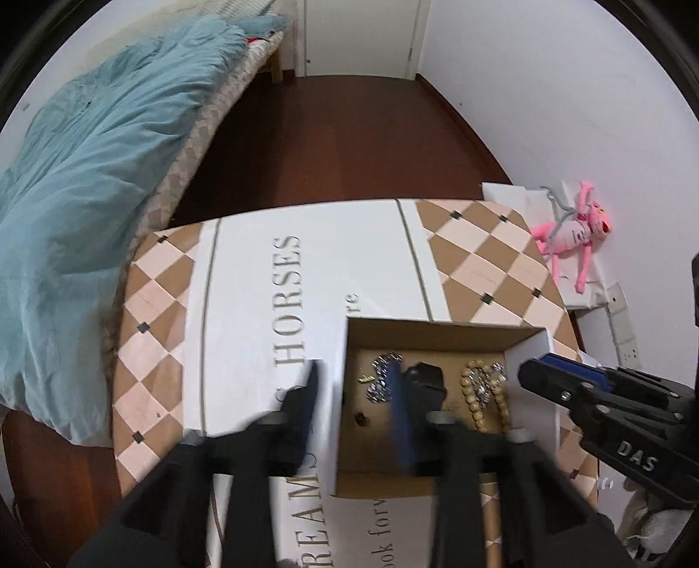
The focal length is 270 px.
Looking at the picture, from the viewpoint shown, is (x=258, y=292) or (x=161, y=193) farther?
(x=161, y=193)

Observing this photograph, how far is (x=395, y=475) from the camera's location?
18.6 centimetres

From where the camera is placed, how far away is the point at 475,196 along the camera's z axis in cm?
100.8

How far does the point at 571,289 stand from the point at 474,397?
25.48 inches

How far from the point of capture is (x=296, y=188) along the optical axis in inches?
36.97

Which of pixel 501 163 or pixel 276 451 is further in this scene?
pixel 501 163

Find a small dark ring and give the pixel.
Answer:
(361, 418)

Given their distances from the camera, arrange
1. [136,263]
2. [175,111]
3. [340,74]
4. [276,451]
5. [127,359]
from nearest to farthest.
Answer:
[276,451], [127,359], [136,263], [175,111], [340,74]

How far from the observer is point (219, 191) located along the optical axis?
0.914 metres

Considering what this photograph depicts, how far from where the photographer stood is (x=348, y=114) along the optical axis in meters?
1.224

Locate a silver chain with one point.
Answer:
[380,382]

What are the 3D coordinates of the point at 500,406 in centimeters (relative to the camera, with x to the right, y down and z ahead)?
(14.6, 10.7, 21.7)

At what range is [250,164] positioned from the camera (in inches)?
39.08

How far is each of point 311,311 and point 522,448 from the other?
0.216 metres

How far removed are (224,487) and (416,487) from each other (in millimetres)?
164

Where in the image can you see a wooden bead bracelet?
[474, 396]

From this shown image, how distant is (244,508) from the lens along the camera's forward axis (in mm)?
45

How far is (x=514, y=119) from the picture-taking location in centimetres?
79.3

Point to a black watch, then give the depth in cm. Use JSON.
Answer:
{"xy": [426, 378], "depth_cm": 18.7}

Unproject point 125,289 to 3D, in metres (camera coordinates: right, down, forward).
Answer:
(-0.280, -0.010, 0.245)

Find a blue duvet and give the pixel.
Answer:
(88, 144)

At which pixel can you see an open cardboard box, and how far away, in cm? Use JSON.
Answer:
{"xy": [441, 330], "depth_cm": 19.3}

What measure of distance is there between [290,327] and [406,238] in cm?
16.2
